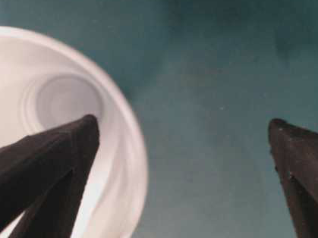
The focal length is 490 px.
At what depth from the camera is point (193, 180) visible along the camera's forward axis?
0.706 ft

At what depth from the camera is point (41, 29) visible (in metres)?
0.202

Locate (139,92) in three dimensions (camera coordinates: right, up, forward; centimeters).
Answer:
(-0.8, 1.1, 20.7)

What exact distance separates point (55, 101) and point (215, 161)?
7.2 cm

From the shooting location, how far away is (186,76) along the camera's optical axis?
0.672 ft

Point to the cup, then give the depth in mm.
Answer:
(64, 99), 207 mm

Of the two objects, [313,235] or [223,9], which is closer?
[313,235]

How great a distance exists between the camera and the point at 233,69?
0.666ft

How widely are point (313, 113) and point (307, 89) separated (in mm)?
11

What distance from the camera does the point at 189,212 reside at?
219 millimetres

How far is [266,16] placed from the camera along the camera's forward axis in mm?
198

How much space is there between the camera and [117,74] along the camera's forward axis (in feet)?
0.675

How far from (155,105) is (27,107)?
53 mm

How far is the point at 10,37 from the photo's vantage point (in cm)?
13.5

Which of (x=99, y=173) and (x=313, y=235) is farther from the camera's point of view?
(x=99, y=173)

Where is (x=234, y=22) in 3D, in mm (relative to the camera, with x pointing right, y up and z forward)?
(31, 39, 199)
